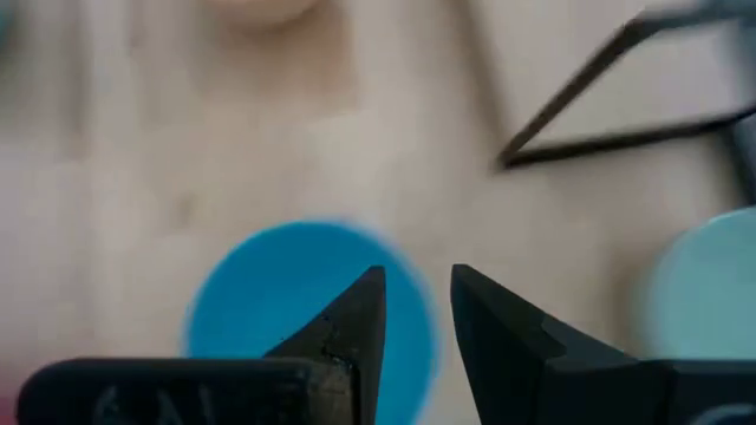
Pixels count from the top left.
Prompt: Can you confirm the blue bowl at <285, 273> lies to the right of the end effector?
Response: No

Prompt: How far away from the viewer does the blue bowl at <285, 273> sit (millimetres)? Leave out the unit.
Response: 265

